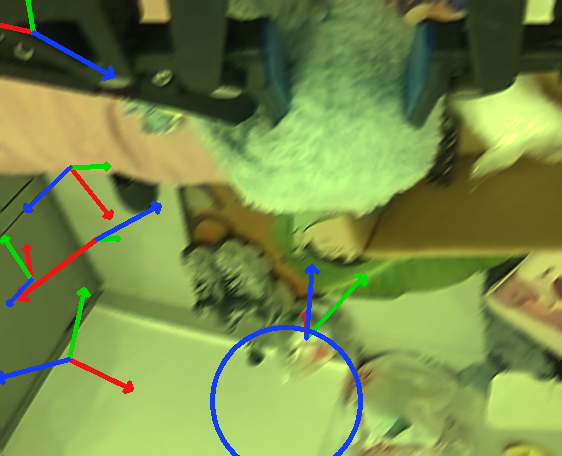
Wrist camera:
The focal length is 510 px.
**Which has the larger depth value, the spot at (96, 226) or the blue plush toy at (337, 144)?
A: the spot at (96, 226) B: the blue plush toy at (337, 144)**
A

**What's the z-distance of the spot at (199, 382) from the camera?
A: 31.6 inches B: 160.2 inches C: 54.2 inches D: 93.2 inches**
C

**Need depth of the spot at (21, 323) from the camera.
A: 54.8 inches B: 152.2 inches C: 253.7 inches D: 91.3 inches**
A

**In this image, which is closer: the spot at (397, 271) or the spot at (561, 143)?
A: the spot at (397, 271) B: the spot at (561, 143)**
B

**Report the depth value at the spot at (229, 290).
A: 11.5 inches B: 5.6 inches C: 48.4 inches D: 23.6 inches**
C

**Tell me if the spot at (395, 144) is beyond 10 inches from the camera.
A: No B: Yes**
A

